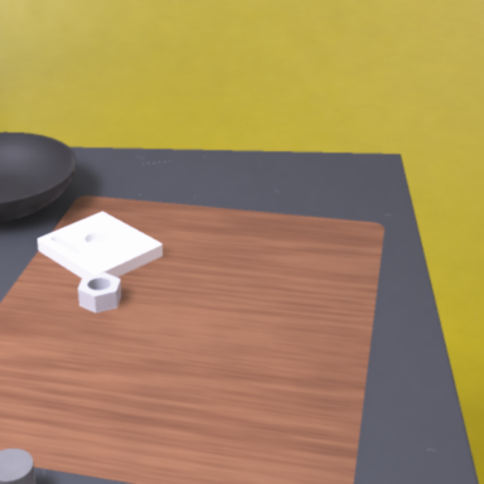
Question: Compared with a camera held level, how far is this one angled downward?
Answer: 30°

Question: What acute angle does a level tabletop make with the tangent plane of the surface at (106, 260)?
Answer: 1°

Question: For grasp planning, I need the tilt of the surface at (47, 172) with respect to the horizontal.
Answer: 38°

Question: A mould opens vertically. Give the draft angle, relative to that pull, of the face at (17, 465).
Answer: 90°

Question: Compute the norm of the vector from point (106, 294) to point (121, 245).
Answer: 0.087 meters

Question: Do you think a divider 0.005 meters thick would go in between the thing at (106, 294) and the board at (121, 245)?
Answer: Yep

